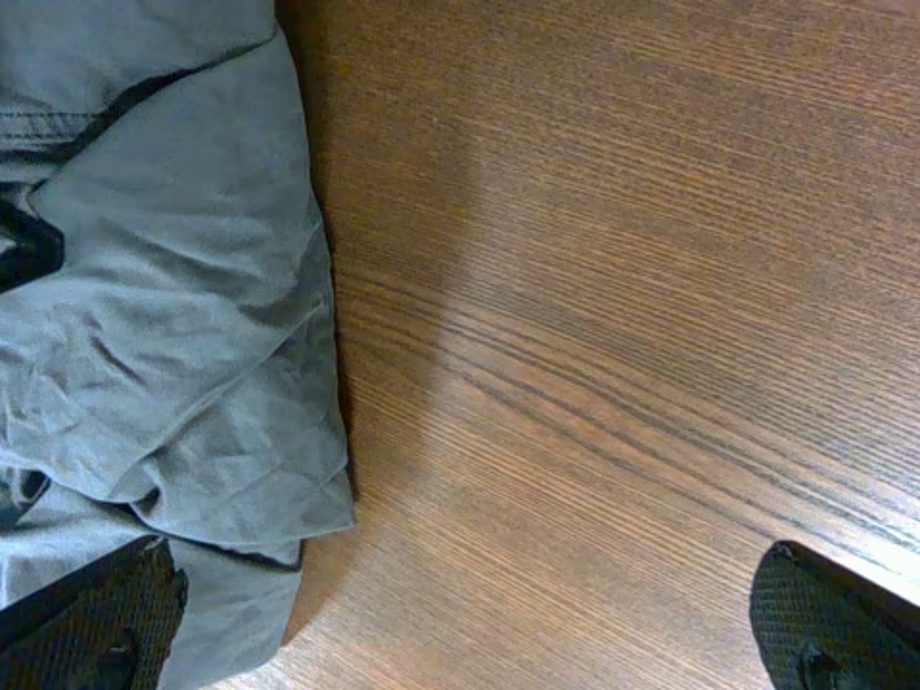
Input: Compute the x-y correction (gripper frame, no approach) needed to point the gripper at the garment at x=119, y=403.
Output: left: 0.138 metres, down: 0.052 metres
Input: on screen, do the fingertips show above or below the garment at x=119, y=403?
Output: below
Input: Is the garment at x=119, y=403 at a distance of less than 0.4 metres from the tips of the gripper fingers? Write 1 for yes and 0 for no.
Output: 1
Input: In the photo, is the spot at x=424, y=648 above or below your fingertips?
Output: below
